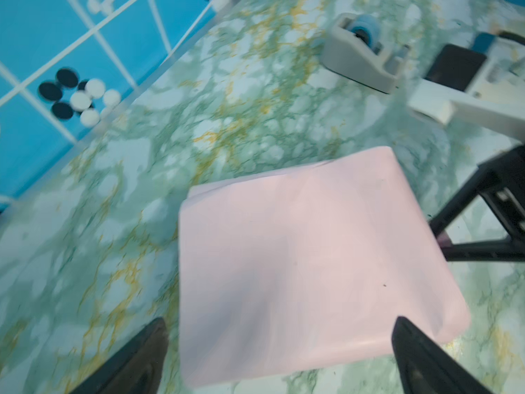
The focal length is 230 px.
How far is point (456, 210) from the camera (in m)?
0.184
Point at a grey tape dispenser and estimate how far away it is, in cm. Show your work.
Position in the image: (360, 54)
Edges: (326, 32), (404, 66)
Apparent size = sqrt((404 - 326)^2 + (66 - 32)^2) = 85 px
Actual size: about 11.5 cm
Depth = focal length * actual size / apparent size = 230 * 11.5 / 85 = 31.1 cm
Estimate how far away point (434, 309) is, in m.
0.165
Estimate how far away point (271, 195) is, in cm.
20.5
